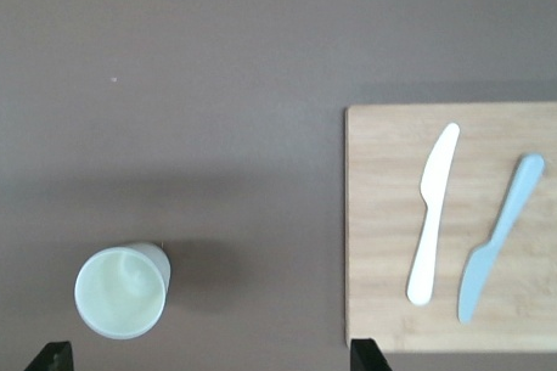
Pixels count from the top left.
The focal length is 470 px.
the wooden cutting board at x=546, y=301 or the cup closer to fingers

The cup

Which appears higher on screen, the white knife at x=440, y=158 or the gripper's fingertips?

The white knife at x=440, y=158

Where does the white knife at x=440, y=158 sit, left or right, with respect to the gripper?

Right

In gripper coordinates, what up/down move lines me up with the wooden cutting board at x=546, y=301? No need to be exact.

0.09 m down

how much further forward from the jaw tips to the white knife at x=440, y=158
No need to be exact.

0.28 m

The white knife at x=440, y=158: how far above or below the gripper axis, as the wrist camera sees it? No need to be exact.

0.04 m up

